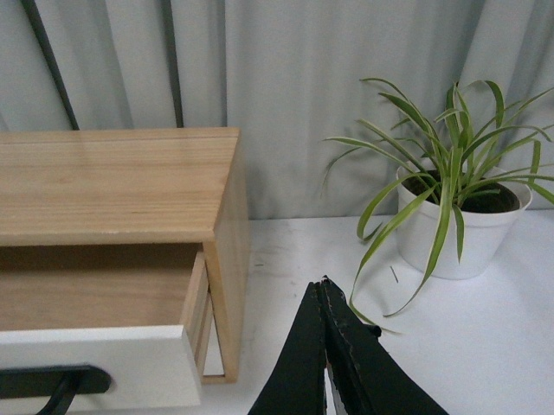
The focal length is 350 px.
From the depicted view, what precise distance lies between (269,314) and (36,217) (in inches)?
11.72

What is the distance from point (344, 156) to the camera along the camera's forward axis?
58.5 centimetres

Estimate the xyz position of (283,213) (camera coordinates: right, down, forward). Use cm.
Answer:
(1.2, 0.3, 65.9)

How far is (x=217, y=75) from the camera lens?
1.639ft

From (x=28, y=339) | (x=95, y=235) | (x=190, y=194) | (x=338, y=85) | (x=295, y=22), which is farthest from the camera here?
(x=338, y=85)

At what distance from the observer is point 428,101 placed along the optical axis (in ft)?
1.765

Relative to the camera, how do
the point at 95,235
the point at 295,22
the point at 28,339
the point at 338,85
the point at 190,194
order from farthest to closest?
1. the point at 338,85
2. the point at 295,22
3. the point at 190,194
4. the point at 95,235
5. the point at 28,339

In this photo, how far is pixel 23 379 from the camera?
21.0 centimetres

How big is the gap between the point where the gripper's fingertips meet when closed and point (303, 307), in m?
0.015

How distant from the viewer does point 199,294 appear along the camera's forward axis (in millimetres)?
253

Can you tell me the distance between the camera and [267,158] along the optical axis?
584 mm

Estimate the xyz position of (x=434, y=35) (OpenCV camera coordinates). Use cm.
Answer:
(22.3, -25.1, 48.6)

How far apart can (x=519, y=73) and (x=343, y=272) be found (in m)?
0.401

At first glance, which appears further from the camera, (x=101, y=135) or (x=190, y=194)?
(x=101, y=135)

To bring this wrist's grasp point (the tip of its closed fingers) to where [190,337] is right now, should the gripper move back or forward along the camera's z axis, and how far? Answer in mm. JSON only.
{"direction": "forward", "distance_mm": 122}

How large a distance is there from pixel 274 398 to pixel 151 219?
245 millimetres

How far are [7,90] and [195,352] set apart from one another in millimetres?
506

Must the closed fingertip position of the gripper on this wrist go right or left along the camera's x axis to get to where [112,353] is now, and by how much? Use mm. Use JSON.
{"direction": "left", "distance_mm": 106}

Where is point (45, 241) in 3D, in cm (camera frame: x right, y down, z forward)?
(-18.2, 2.4, 26.9)

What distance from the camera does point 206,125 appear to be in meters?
0.533

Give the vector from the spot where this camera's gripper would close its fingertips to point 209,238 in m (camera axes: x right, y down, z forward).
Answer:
(-0.061, -0.002, 0.170)

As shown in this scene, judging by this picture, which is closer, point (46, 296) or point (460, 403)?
point (46, 296)

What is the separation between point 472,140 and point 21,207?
1.679ft

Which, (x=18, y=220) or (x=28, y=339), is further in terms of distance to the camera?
(x=18, y=220)

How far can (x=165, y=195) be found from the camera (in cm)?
31.6

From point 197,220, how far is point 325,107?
339 mm

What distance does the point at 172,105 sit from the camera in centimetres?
50.9
